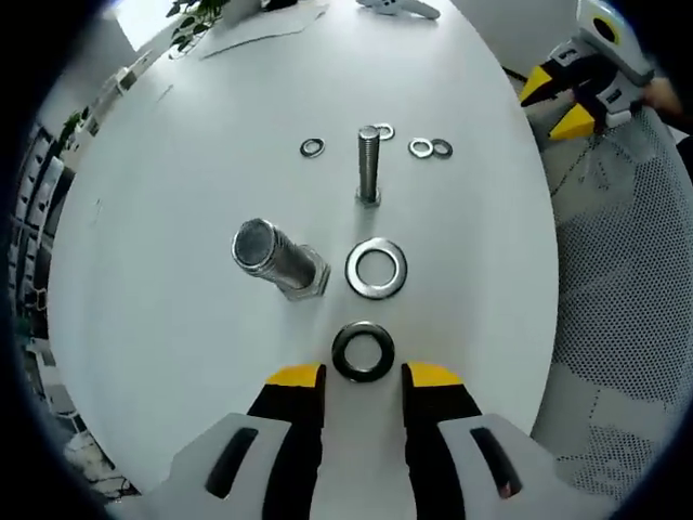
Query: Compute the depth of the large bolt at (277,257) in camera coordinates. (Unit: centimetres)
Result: 7.6 cm
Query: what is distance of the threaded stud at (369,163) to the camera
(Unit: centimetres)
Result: 10.3 cm
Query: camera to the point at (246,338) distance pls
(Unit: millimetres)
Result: 131 mm
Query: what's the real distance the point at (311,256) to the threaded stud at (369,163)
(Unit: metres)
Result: 0.061 m
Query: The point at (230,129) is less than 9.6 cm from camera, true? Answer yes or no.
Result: no
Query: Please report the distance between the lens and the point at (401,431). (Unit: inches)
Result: 4.6 in
